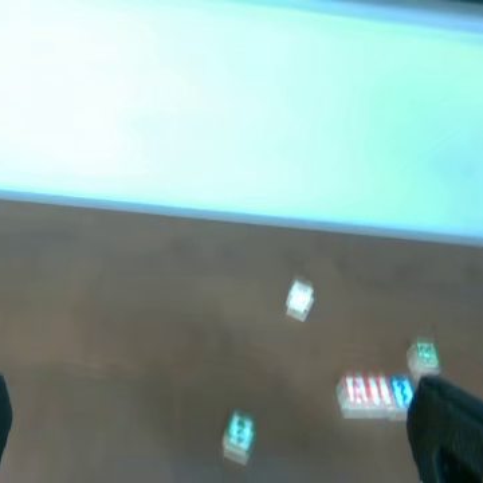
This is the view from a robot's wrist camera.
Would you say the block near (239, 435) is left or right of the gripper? Right.
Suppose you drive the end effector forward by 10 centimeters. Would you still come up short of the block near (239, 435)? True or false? True.
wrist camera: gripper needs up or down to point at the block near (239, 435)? Down.
